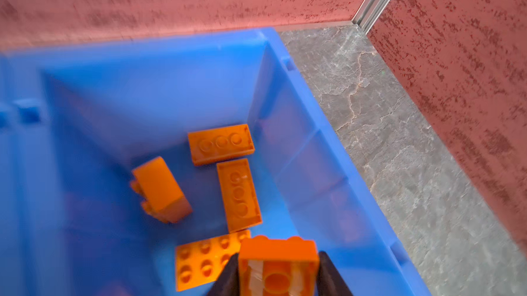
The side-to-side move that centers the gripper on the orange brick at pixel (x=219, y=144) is 61 millimetres left.
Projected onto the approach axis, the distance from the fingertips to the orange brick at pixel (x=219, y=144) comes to 131 millimetres.
